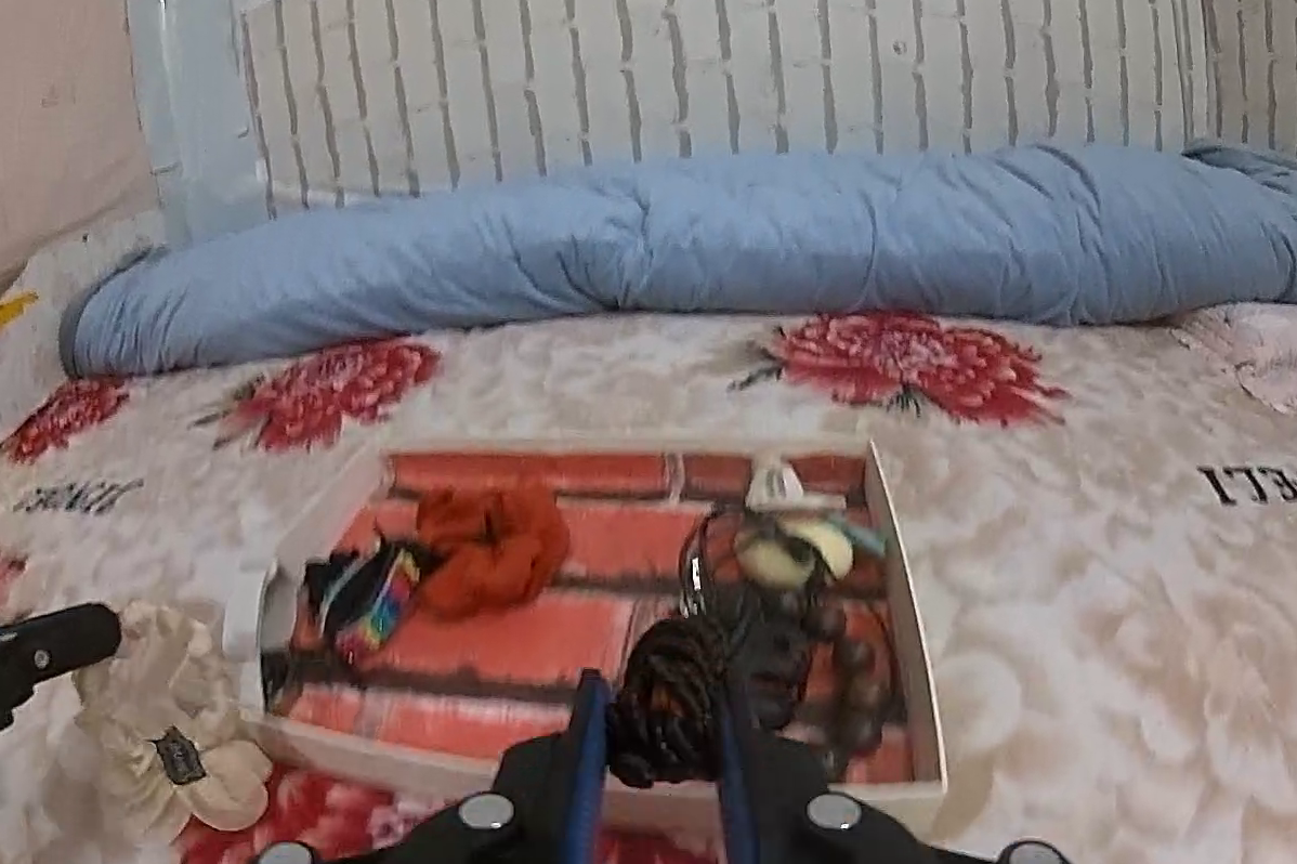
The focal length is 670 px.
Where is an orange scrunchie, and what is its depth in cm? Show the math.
Position in the image: (500, 546)
Endpoints: (439, 555), (568, 550)
Size in pixels = √((568 - 439)² + (555 - 550)²) = 129 px
Real size ≈ 6.6 cm
Distance = focal length · real size / size in pixels = 670 · 6.6 / 129 = 34.3 cm
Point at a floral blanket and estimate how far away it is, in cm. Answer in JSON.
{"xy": [1222, 633], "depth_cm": 24.7}
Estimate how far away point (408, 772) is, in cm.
22.6
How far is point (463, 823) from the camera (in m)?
0.07
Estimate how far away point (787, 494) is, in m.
0.37
